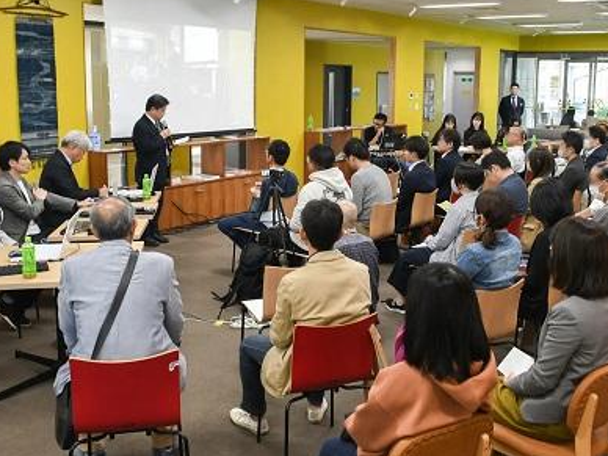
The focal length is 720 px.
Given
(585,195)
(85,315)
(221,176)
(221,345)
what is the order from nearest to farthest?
(85,315) → (221,345) → (585,195) → (221,176)

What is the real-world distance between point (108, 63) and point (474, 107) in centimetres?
1013

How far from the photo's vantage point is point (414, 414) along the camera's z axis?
2.03 metres

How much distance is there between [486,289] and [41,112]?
531 centimetres

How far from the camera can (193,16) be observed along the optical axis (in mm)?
8837

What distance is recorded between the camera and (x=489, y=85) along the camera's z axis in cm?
1613

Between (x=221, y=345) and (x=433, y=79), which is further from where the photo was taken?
(x=433, y=79)

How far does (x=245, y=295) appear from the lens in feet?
17.4

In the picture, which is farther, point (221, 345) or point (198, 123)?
point (198, 123)

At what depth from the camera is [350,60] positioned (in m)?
16.3

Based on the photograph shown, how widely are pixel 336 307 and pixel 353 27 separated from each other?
9204mm

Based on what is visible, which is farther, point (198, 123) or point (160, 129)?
point (198, 123)

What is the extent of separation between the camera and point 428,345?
2.01 meters

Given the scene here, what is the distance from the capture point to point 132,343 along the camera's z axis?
2.78m

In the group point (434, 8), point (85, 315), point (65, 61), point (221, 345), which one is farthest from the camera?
point (434, 8)

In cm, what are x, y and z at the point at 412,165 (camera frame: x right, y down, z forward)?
(100, -58, 658)

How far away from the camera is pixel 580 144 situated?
7083mm

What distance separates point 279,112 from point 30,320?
228 inches

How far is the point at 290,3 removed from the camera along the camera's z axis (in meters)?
10.2

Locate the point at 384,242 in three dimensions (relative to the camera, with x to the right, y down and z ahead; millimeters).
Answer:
(768, 134, 6813)

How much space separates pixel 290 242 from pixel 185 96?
4.23m

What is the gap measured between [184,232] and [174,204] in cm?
34

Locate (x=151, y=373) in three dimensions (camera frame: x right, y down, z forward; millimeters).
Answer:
(-537, 514, 2586)
